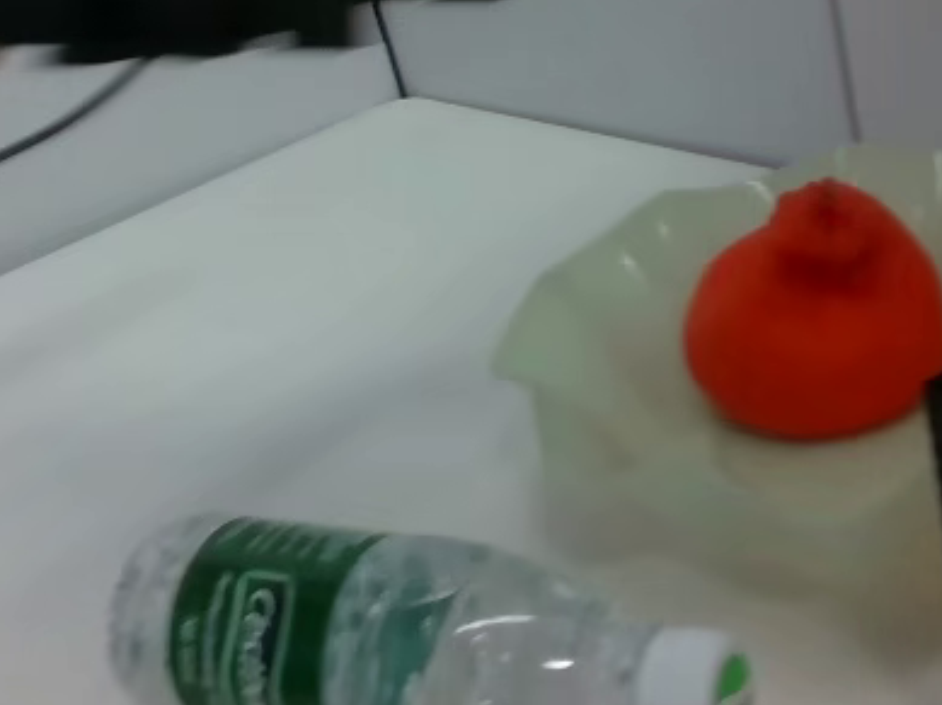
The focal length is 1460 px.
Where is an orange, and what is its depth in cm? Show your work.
Location: (822, 316)
Endpoints: (722, 418), (916, 239)
Span in the image = √((916 - 722)² + (418 - 239)²) = 264 px
Real span ≈ 8.6 cm
Depth = focal length × real span / span in the image = 1460 × 8.6 / 264 = 47.6 cm
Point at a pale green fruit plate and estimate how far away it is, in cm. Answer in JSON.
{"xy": [587, 347], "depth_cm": 52.1}
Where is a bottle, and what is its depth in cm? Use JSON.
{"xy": [417, 657], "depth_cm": 36.0}
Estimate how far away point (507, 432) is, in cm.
54.6
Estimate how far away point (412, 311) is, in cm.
67.0
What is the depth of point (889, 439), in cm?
46.8
